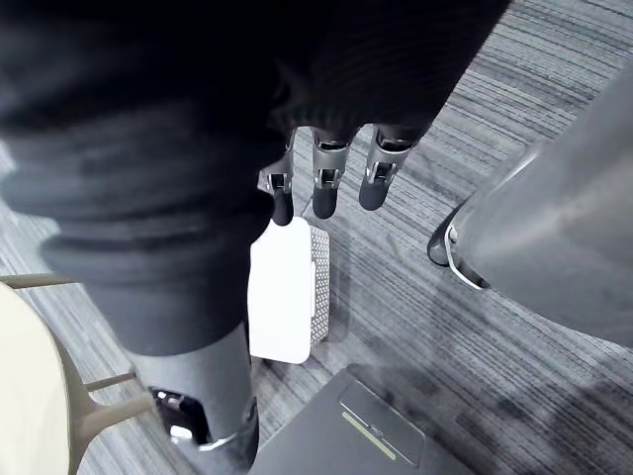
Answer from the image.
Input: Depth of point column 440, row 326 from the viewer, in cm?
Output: about 54.1 cm
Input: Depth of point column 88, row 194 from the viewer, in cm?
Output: about 4.2 cm
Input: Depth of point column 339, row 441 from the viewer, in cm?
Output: about 41.6 cm
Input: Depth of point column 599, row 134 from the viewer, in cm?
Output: about 10.4 cm
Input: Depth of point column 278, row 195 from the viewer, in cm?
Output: about 16.3 cm
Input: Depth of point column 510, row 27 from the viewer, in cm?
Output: about 49.5 cm
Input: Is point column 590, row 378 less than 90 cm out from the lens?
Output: yes
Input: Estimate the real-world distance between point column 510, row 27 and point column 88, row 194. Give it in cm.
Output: about 68.8 cm
